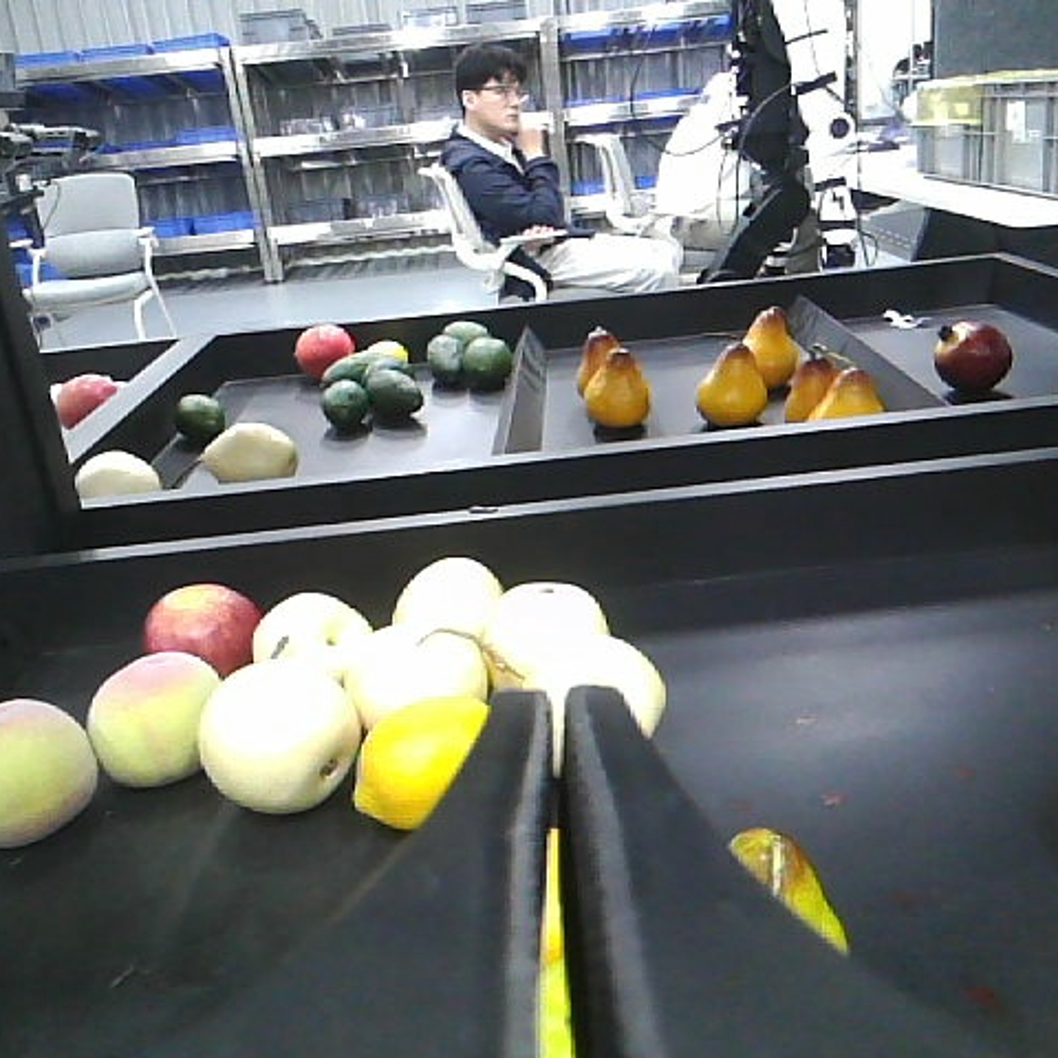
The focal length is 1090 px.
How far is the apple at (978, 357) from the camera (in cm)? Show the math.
True size ~ 8.1 cm
Opposite edges: (933, 357), (1012, 357)
Apparent size = 1012 - 933 = 79 px
Distance from the camera = focal length * true size / apparent size = 1090 * 8.1 / 79 = 111.8 cm
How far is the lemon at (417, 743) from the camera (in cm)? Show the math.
True size ~ 7.0 cm
Opposite edges: (377, 818), (443, 696)
Apparent size = sqrt((443 - 377)**2 + (818 - 696)**2) = 139 px
Distance from the camera = focal length * true size / apparent size = 1090 * 7.0 / 139 = 54.9 cm
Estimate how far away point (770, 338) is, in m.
1.256
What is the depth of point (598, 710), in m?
0.112
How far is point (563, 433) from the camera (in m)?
1.228
